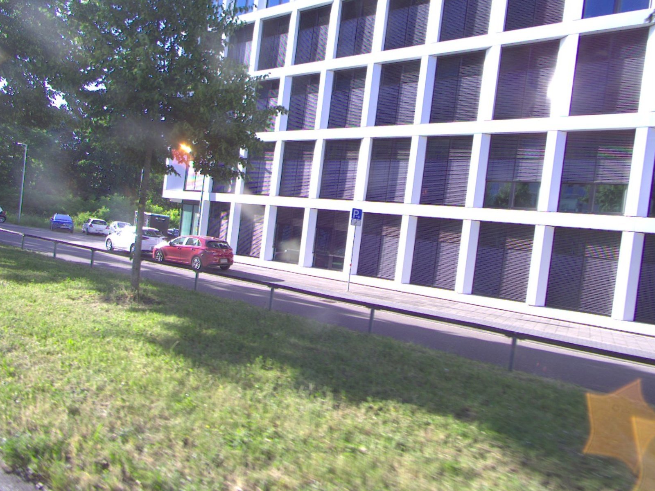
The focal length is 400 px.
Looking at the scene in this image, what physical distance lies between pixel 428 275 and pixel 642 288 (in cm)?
742

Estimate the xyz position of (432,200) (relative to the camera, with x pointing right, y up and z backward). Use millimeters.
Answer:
(4583, 1881, -17497)

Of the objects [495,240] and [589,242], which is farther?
[495,240]

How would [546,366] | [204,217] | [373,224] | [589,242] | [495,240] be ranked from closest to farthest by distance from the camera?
1. [546,366]
2. [589,242]
3. [495,240]
4. [373,224]
5. [204,217]

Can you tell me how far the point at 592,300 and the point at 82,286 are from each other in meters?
15.6

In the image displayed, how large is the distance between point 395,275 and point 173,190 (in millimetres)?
16602

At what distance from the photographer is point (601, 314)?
45.8ft

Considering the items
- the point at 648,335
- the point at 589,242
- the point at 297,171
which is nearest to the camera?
the point at 648,335

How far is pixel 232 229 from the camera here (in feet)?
77.6

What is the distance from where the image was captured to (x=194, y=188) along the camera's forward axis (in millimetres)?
26120

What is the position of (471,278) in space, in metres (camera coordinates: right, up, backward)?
(5.87, -1.31, -16.24)

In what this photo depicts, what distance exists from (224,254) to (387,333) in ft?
37.1

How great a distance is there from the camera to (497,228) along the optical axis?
15.9m

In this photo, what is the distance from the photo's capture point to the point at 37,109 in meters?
13.2

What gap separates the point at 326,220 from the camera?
2046cm

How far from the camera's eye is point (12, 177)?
75.6 m

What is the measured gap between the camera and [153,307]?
717 centimetres

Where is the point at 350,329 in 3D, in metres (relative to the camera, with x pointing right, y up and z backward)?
(0.49, -1.73, -8.54)

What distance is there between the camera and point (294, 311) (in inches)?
406

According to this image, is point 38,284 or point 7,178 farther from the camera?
point 7,178

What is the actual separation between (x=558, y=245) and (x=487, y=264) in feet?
8.57

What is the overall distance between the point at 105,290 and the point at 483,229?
13370mm

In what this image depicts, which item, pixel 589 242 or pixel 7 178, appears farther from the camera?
pixel 7 178
